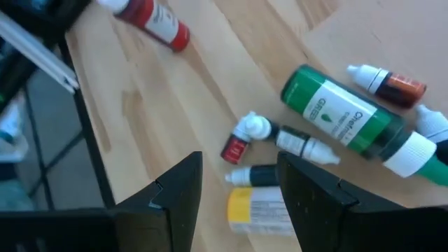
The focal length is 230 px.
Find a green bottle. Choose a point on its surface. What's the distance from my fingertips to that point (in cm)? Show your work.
Where the fingertips would meet: at (245, 164), depth ~ 10.9 cm
Green bottle: at (358, 122), depth ~ 14.2 cm
Ahead = object depth - fingertip depth = 14.2 - 10.9 = 3.3 cm
Right of the fingertips ~ 7.4 cm
Down from the fingertips ~ -2.0 cm
Distance = sqrt(ahead**2 + right**2 + down**2) = sqrt(3.3**2 + 7.4**2 + (-2.0)**2) = 8.3 cm
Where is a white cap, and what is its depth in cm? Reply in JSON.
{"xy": [413, 155], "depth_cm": 13.1}
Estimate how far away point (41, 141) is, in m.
1.789
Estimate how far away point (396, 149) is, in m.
0.134
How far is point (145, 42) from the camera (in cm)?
29.2
